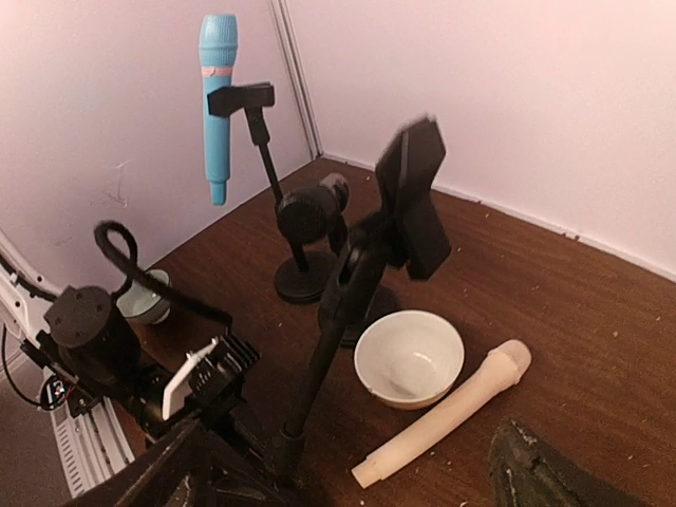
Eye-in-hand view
If you covered the half of the photo that doesn't show the light blue microphone at [219, 26], which half would stay visible, right or left? Left.
Which way should the gripper move sideways to back away from the light blue microphone at [219, 26], right or left, from the camera's view? Right.
